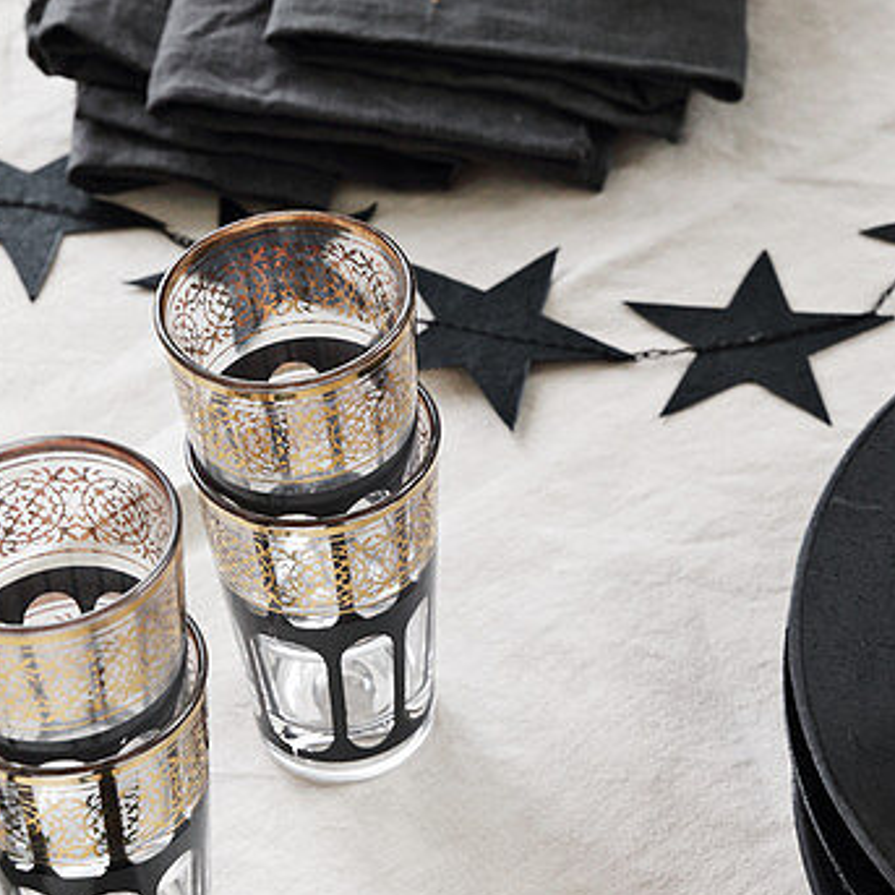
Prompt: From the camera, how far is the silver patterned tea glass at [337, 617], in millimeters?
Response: 912 mm

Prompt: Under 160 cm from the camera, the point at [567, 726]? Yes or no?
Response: Yes

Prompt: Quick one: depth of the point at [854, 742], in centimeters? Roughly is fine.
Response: 89 cm

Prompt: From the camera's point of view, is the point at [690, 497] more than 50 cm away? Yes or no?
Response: Yes

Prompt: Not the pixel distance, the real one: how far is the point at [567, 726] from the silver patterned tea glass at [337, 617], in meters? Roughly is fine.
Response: 0.07 m

